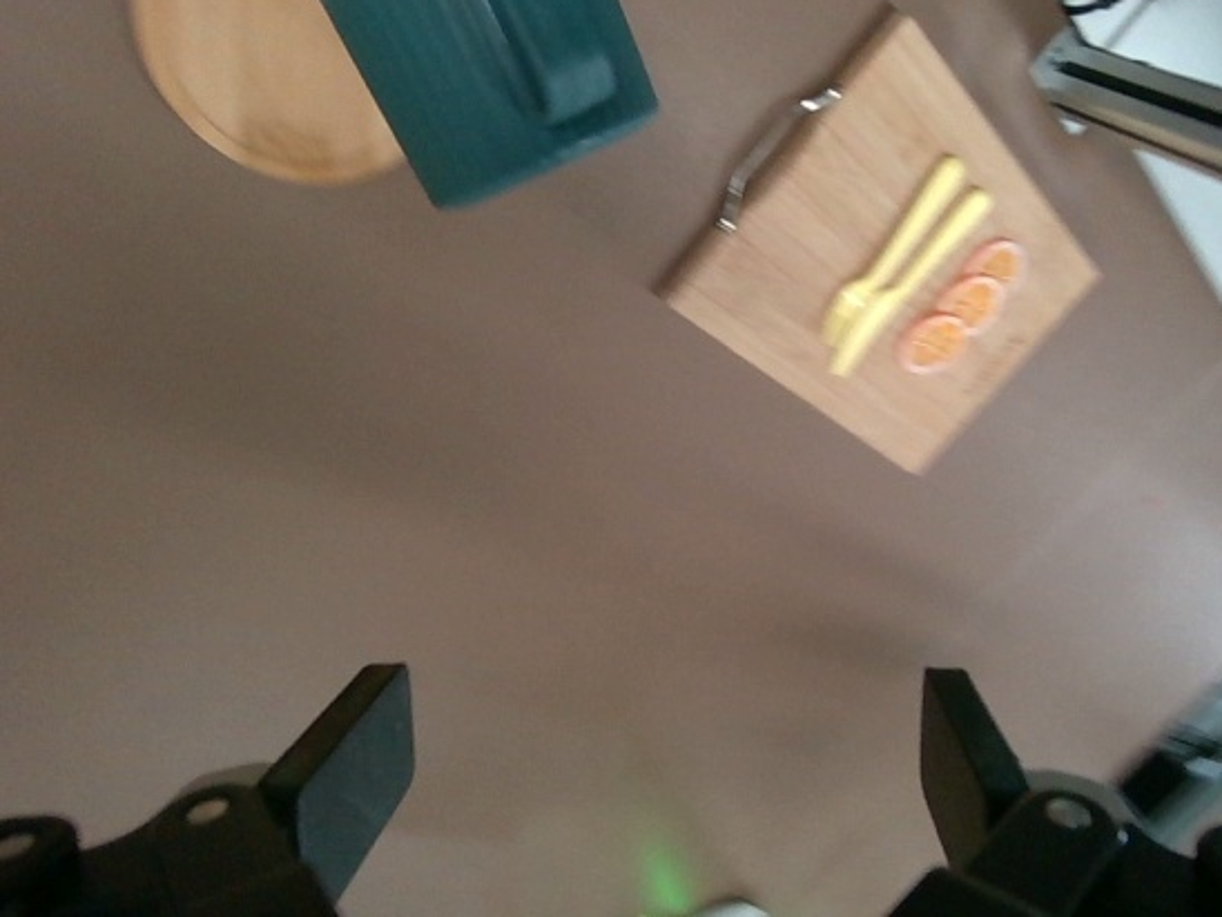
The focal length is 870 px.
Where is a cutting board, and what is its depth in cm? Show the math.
Pixel: (754, 286)
Edges: (790, 390), (1000, 138)
Size in pixels = √((1000 - 790)² + (390 - 138)²) = 328 px
True size ≈ 23.8 cm
Depth = focal length · true size / size in pixels = 870 · 23.8 / 328 = 63.1 cm
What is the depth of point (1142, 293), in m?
0.816
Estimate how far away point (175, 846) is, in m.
0.099
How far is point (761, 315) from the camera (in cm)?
61.2
